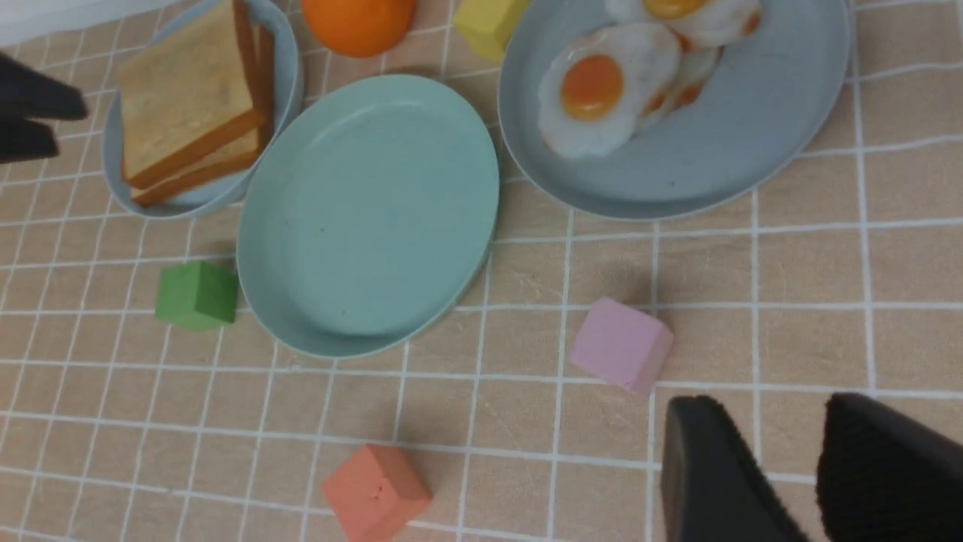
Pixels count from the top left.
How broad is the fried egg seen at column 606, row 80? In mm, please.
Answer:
around 88mm
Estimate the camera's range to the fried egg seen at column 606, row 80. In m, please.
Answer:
around 0.375m
